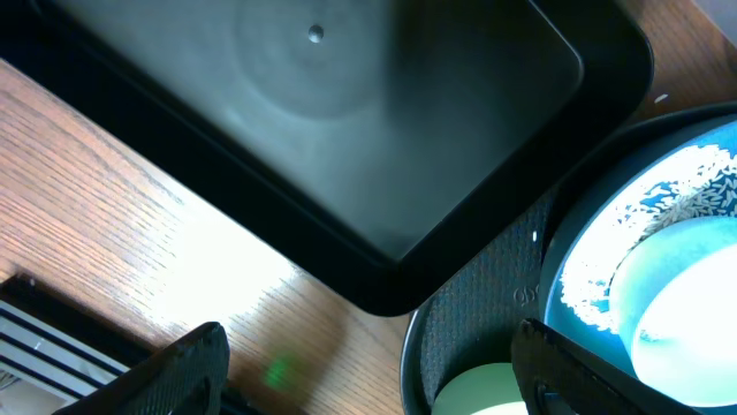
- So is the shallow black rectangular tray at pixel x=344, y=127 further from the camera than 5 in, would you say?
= Yes
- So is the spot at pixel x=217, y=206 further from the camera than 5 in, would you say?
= Yes
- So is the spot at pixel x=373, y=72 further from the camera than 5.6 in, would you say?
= Yes
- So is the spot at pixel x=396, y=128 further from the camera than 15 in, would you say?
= No
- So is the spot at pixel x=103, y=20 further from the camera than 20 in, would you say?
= No
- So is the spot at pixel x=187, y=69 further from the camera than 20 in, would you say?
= No
